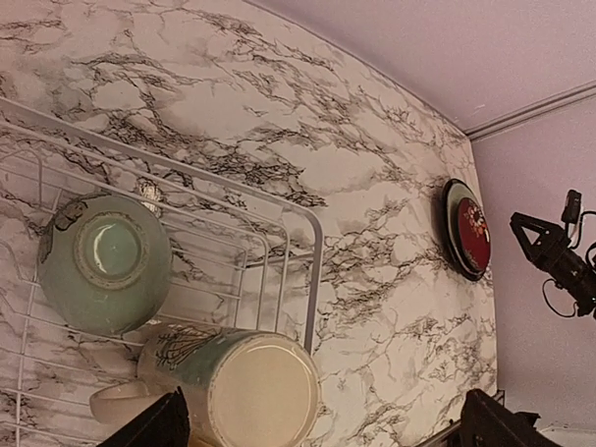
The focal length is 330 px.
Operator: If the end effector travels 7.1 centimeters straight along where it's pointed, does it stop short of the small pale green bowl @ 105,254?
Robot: Yes.
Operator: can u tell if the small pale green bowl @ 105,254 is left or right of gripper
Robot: Confirmed: left.
